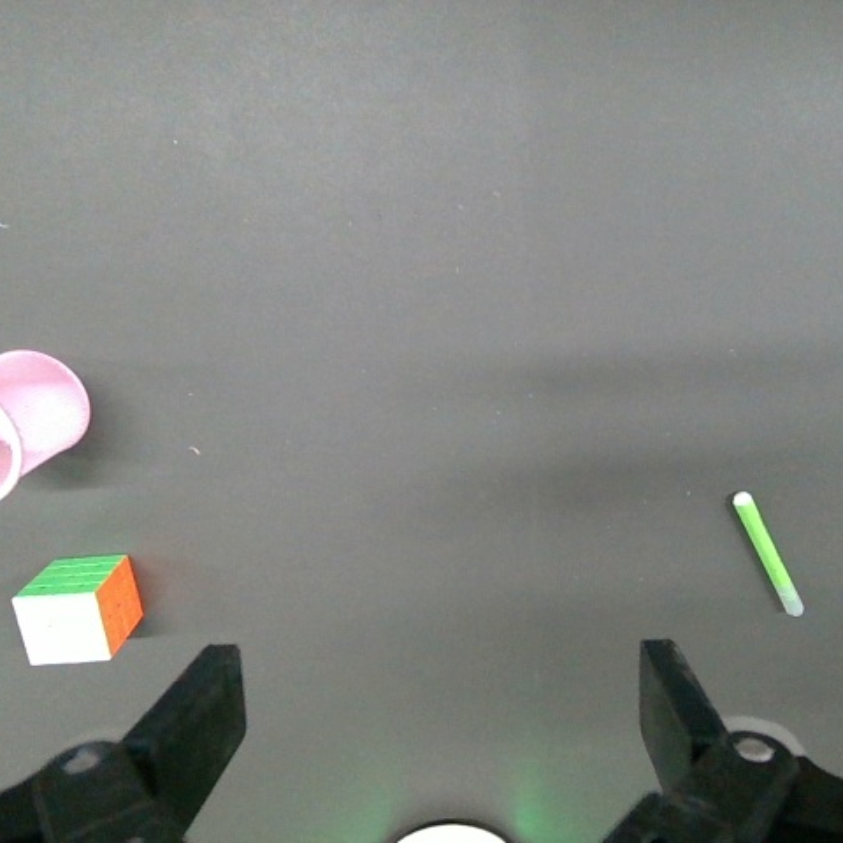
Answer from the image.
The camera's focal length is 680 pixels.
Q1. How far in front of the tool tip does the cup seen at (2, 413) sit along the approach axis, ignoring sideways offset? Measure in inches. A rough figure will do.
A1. 10

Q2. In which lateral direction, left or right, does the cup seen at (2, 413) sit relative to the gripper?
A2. left

